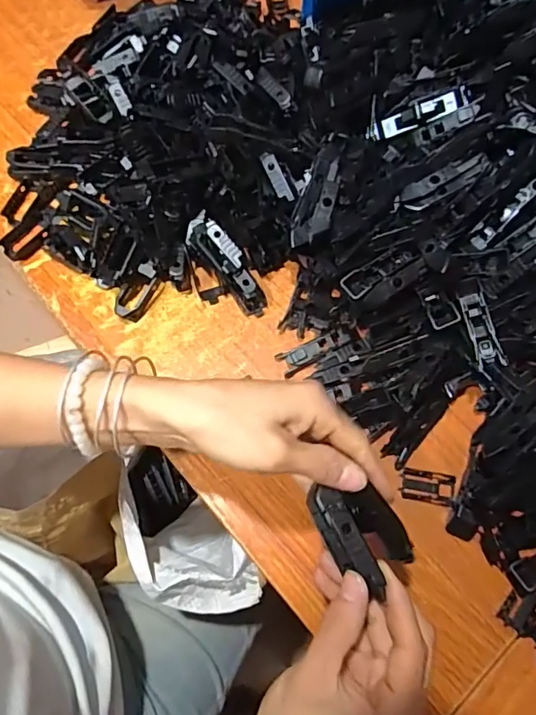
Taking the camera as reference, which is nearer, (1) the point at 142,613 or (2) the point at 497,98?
(2) the point at 497,98

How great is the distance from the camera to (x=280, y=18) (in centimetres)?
52.1

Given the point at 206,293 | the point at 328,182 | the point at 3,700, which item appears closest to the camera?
the point at 3,700

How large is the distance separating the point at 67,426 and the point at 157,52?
1.194ft

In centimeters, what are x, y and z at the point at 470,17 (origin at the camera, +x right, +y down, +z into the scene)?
(16.9, -28.4, 42.3)

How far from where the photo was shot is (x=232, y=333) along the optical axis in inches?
16.56

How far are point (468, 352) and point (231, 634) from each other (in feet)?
1.102

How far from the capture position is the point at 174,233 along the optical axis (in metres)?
0.417

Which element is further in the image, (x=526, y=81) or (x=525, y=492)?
(x=526, y=81)

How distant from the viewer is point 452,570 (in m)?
0.355

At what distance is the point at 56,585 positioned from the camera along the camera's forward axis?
36.0 centimetres

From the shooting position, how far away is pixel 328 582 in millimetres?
283

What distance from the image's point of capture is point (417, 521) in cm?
36.7

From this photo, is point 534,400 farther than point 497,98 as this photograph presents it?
No

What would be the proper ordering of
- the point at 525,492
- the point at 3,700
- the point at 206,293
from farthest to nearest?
the point at 206,293, the point at 525,492, the point at 3,700

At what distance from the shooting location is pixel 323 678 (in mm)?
238

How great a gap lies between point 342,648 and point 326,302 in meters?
0.235

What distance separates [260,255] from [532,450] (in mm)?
252

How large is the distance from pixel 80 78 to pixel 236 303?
0.244m

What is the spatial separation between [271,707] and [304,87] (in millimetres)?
450

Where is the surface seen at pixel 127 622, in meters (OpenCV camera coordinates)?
(-0.127, 0.239, 0.458)

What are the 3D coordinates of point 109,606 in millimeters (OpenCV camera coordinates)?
(-149, 234, 475)

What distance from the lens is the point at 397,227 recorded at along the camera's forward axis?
37.2 centimetres
